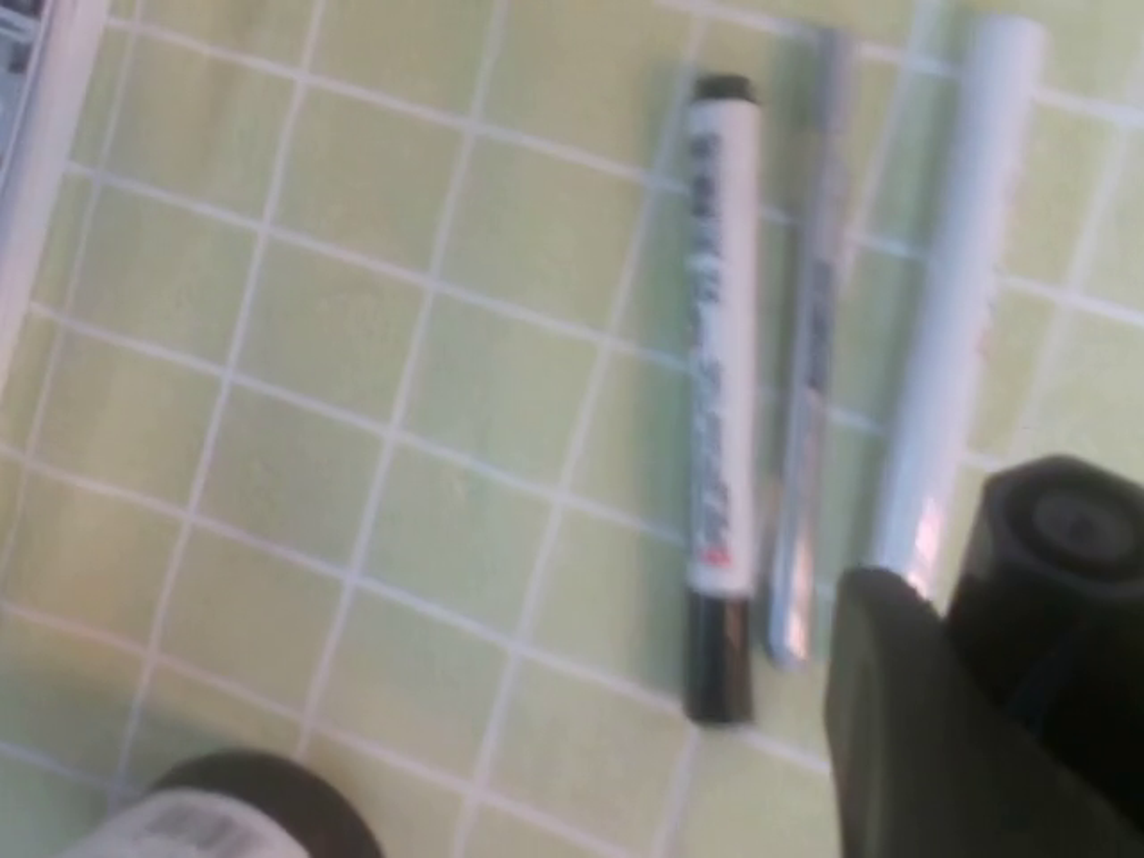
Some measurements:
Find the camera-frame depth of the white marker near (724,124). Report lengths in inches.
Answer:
9.5
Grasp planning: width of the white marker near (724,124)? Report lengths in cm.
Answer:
1.3
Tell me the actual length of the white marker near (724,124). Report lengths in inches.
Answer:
5.8
